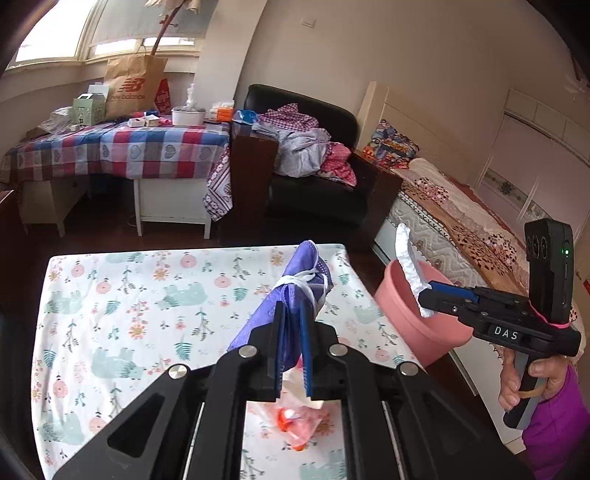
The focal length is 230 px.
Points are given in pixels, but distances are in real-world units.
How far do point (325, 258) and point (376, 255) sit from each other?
43.52 inches

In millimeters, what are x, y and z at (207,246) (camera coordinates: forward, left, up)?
(1050, 418, 20)

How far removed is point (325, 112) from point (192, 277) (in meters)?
1.426

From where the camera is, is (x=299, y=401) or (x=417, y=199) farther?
(x=417, y=199)

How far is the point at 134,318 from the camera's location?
0.212 meters

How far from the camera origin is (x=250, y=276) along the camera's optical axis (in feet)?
1.072

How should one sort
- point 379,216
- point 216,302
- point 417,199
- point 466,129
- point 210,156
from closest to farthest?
point 216,302
point 210,156
point 417,199
point 379,216
point 466,129

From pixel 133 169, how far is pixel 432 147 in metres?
2.293

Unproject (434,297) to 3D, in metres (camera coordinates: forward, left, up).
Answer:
(0.176, -0.130, -0.042)

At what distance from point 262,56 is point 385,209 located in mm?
1276

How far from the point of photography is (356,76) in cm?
128.0

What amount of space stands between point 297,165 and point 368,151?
0.785 metres

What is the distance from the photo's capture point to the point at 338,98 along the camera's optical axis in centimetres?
137.7

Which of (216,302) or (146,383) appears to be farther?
(216,302)

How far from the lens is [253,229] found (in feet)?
3.392

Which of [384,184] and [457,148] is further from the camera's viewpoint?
[457,148]

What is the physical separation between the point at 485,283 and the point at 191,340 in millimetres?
1039

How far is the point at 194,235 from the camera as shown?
3.556 ft

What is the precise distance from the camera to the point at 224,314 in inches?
10.38

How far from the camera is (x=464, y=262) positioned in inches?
31.79

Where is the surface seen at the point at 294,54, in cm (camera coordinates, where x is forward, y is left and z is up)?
(110.9, -1.2, 132.1)

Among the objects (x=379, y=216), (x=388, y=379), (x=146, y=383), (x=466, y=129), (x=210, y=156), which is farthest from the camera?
(x=466, y=129)

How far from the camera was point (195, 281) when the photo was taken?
0.287 meters
